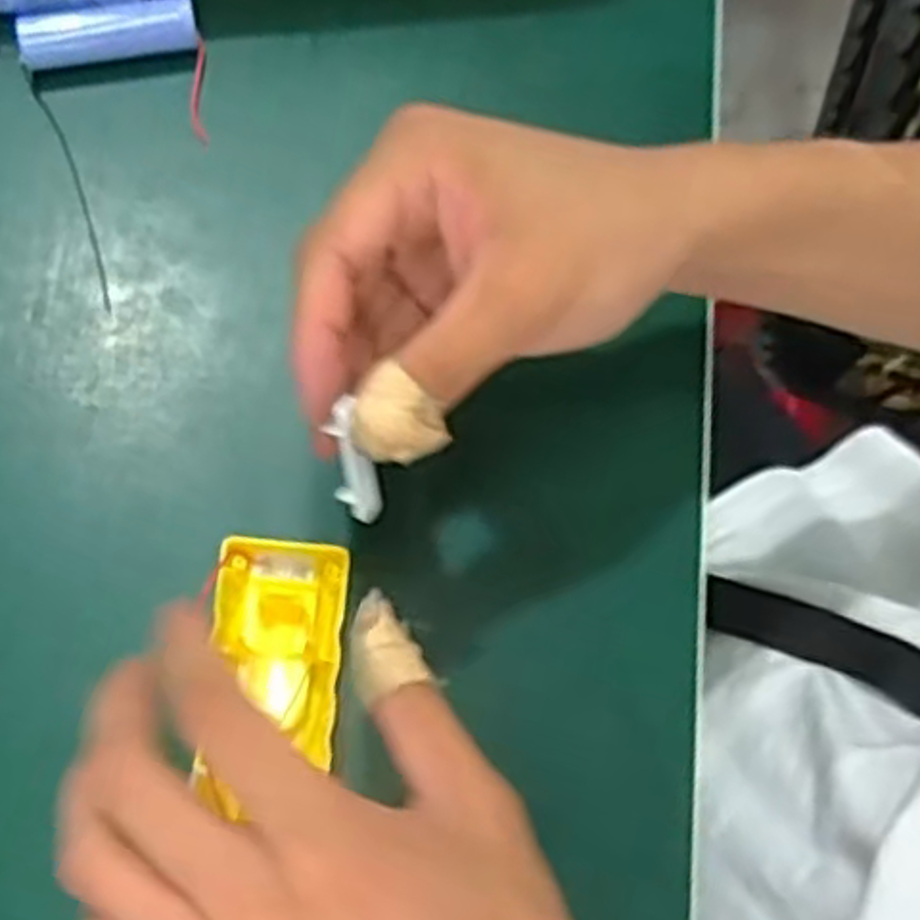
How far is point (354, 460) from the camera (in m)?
0.311
